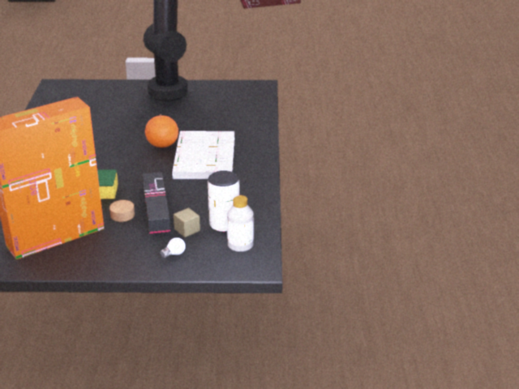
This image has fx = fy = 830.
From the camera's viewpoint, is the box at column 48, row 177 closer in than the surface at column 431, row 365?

Yes.

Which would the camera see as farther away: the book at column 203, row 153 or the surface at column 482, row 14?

The surface at column 482, row 14.

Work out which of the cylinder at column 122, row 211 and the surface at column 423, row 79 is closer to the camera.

The cylinder at column 122, row 211.

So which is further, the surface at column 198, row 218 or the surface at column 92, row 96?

The surface at column 92, row 96.

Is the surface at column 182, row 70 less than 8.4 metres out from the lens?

Yes.

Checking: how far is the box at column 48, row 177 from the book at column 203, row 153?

0.48 metres.

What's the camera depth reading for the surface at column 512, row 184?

3.15 metres.

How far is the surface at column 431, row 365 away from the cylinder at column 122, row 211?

1.03 metres.

